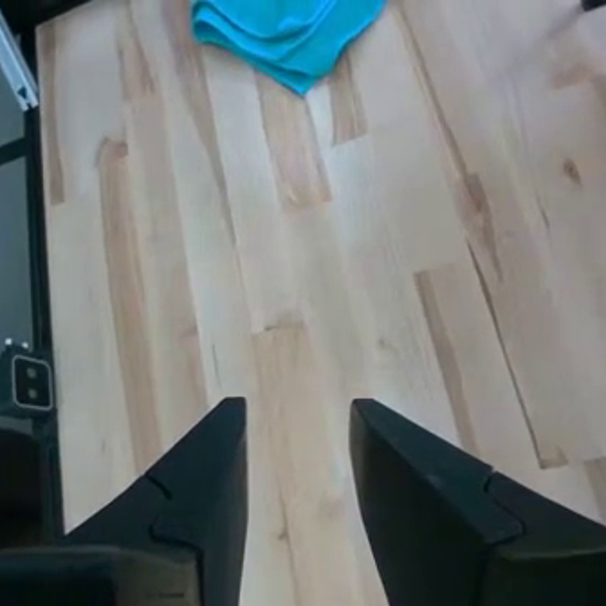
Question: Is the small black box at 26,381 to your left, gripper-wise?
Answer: yes

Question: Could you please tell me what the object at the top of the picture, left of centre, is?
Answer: It is a folded blue cloth.

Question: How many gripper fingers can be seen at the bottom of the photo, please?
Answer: Two gripper fingers

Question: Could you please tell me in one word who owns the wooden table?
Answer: Unknown

